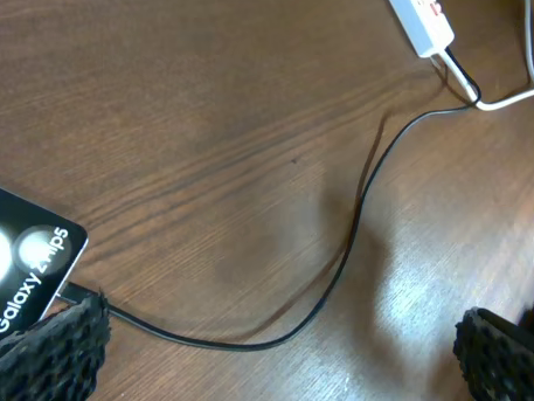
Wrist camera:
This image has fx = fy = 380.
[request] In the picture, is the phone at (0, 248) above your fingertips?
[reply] Yes.
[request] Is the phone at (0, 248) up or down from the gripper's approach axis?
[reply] It's down in the gripper's frame.
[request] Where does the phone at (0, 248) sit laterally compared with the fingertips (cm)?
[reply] From here, 15.3 cm left.
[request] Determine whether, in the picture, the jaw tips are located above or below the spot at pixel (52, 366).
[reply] In the picture, the jaw tips are above the spot at pixel (52, 366).
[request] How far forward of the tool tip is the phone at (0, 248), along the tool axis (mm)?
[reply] 94 mm from the fingertips.
